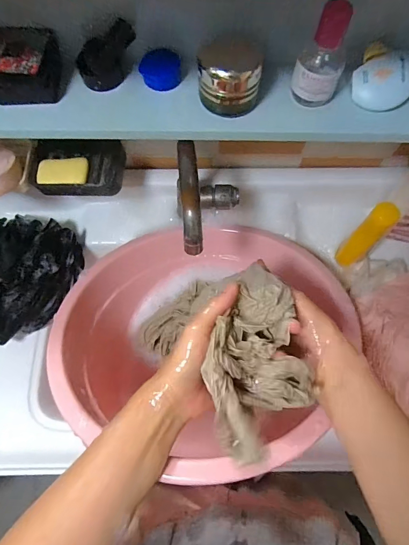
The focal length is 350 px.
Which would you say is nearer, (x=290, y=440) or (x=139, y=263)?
(x=290, y=440)

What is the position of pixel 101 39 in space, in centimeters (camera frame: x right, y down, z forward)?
(-11.3, -25.6, 38.2)

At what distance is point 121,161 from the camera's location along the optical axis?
1.831 ft

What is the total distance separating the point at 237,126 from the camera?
0.42 meters

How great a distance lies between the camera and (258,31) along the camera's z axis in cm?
37.5

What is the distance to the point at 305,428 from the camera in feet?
1.21

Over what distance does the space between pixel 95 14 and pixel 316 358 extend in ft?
1.43

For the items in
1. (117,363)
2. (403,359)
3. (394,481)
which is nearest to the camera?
(394,481)

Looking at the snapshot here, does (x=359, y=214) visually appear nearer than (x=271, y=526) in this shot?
No

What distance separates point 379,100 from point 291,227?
0.28 metres

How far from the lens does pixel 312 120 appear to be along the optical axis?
0.42 m

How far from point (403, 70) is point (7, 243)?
23.11 inches

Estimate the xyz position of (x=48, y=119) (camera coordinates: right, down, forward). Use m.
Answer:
(-0.188, -0.185, 0.420)

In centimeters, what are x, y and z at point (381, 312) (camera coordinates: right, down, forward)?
(25.9, 5.9, 50.8)

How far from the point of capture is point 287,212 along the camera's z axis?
0.65 m

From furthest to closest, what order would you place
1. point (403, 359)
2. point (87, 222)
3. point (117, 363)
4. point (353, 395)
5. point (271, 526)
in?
1. point (87, 222)
2. point (117, 363)
3. point (403, 359)
4. point (271, 526)
5. point (353, 395)

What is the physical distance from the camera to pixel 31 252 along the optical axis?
0.56 m

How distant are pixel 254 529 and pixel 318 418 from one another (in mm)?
137

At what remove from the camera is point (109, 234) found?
64.9cm

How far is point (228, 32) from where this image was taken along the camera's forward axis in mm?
381

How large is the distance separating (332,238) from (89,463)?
0.54 metres

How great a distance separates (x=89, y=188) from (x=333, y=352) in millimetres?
415

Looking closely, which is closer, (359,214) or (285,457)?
(285,457)
